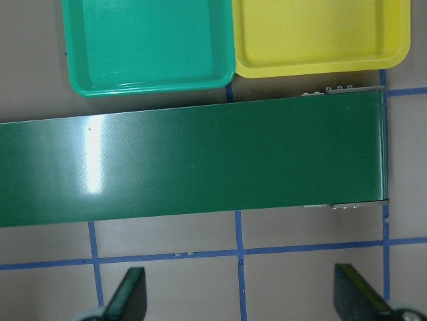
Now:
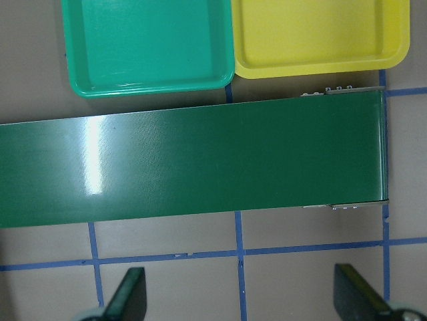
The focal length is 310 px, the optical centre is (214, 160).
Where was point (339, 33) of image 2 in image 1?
[339, 33]
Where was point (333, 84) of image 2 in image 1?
[333, 84]
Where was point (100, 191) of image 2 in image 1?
[98, 190]
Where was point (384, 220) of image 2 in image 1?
[384, 219]
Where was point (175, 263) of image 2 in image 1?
[175, 263]
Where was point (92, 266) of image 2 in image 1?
[92, 265]
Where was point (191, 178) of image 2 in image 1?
[192, 178]
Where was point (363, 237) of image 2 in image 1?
[363, 237]
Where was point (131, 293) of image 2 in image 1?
on the gripper
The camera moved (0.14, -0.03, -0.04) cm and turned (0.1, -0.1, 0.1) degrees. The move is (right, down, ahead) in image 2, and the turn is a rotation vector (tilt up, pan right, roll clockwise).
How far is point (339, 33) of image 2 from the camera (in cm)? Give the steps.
In image 1: (339, 33)
Lens distortion: small
Without the rotation = (339, 33) rotated by (-0.1, 0.1, -0.1) degrees = (339, 33)
Shift in x = 339 - 339 = 0 px, too small to triangulate
Depth ≈ 46.8 cm
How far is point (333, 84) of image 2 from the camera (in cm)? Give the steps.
In image 1: (333, 84)
Lens distortion: small
Without the rotation = (333, 84) rotated by (-0.1, 0.1, -0.1) degrees = (333, 84)
Shift in x = 333 - 333 = 0 px, too small to triangulate
Depth ≈ 48.0 cm
